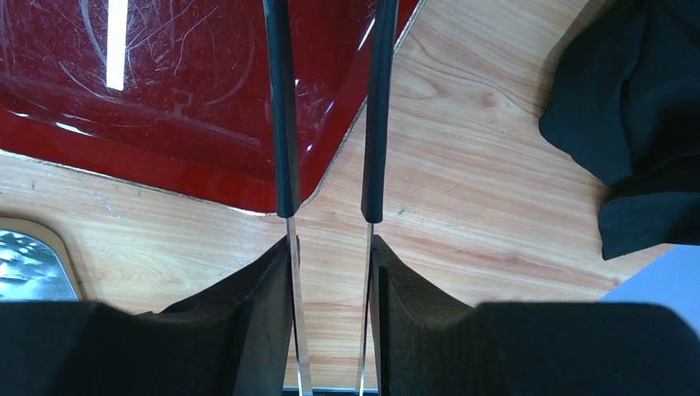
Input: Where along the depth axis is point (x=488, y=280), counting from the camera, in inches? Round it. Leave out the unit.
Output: 12
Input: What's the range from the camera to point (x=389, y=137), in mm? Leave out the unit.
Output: 201
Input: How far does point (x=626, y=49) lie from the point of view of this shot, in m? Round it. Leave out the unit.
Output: 0.15
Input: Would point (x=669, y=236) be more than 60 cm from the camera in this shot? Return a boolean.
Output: false
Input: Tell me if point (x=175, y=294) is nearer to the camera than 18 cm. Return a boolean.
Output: false
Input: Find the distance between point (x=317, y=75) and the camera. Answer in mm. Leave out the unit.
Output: 171
